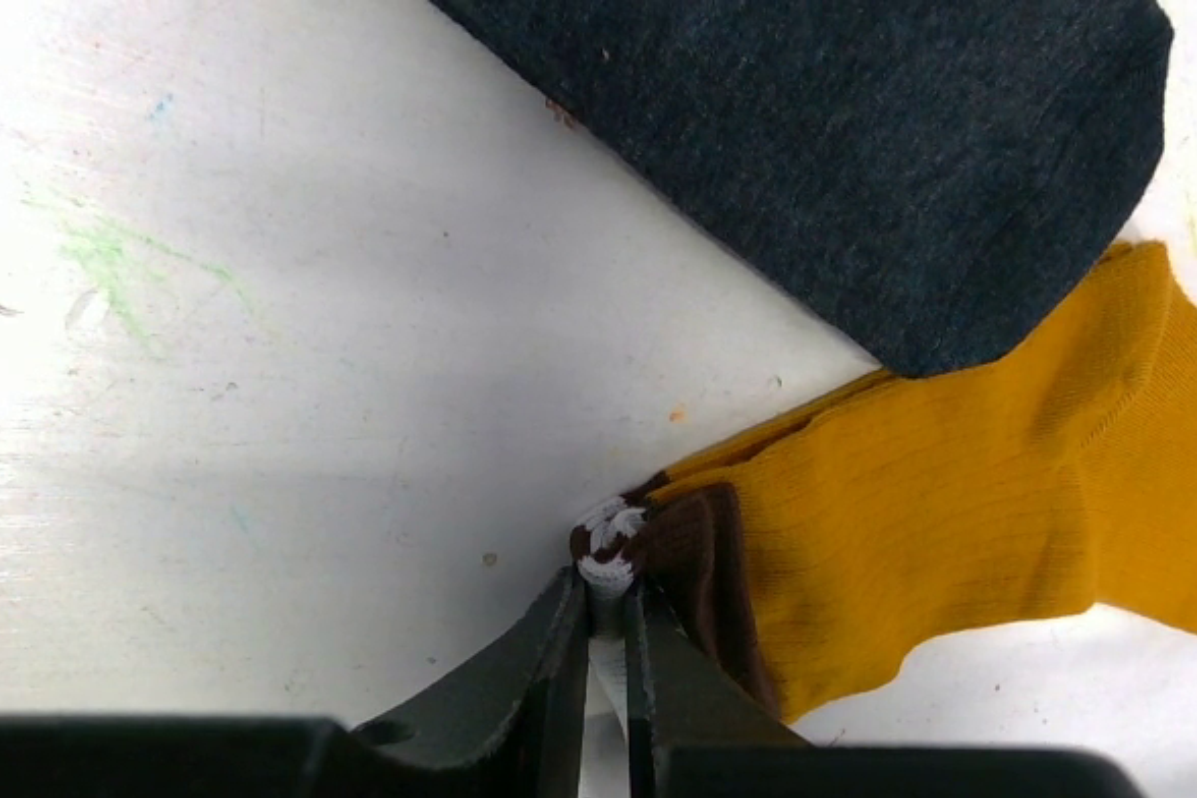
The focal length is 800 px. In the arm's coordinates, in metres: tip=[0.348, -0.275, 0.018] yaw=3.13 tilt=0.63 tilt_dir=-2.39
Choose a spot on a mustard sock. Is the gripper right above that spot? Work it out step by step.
Mustard sock: at (1112, 463)
Going straight down, the gripper lands at: (608, 588)
Offset right in the picture ≈ 0.147 m
Offset up in the picture ≈ -0.004 m
Picture right, in the arm's axes = (cos(yaw), sin(yaw)) = (cos(3.13), sin(3.13)) = (-1.000, 0.012)
Picture up, in the arm's axes = (-sin(yaw), cos(yaw)) = (-0.012, -1.000)
Move = offset right * picture right + offset up * picture up = 0.147 * (-1.000, 0.012) + (-0.004) * (-0.012, -1.000) = (-0.147, 0.006) m
Goal = tip + move = (0.348, -0.275) + (-0.147, 0.006) = (0.201, -0.269) m
Distance to move = sqrt((-0.147)^2 + 0.006^2) = 0.147 m
Lined up (within 0.02 m)? 0.147 >= 0.02, so no
